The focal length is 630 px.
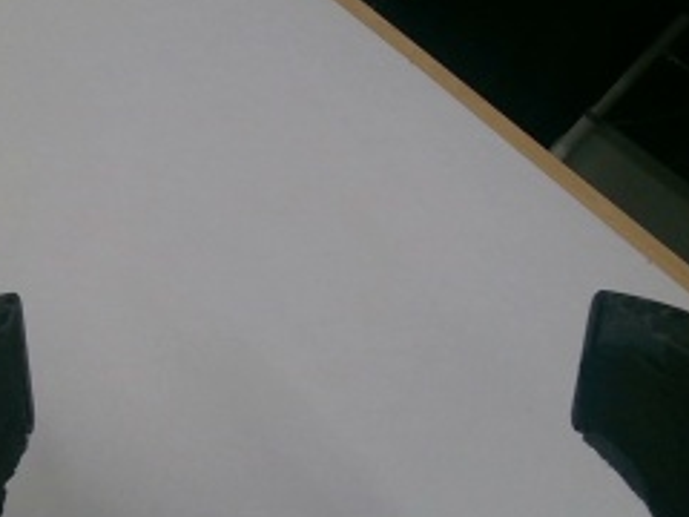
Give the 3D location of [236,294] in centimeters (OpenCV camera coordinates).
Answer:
(-3.8, 1.2, 21.4)

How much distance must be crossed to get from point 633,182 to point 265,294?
5.454 ft

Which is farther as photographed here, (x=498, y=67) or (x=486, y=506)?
(x=498, y=67)

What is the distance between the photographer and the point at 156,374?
0.578 ft

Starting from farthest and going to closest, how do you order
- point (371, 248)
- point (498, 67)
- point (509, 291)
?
point (498, 67), point (509, 291), point (371, 248)

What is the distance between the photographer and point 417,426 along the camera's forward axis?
21.6 centimetres

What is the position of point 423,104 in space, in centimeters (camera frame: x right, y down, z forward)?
(4.8, -9.6, 40.8)

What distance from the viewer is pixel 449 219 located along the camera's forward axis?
322mm

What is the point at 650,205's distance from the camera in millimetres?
1693

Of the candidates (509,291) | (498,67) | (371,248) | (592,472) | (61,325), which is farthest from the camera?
(498,67)

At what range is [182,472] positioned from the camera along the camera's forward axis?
16.0cm

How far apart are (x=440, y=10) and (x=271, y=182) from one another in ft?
5.953

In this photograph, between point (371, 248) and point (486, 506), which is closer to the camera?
point (486, 506)

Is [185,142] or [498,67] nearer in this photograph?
[185,142]

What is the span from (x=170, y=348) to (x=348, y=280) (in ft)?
0.287

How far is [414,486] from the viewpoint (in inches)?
7.77

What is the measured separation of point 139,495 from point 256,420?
4.4 centimetres

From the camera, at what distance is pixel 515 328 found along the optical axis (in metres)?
0.284

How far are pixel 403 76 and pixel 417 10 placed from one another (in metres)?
1.675

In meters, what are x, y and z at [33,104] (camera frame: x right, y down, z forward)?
(-0.120, -0.060, 0.227)

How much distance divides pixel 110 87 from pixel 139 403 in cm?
15.3

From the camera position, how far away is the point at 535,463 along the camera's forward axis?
23.2 centimetres

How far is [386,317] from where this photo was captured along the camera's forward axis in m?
0.246
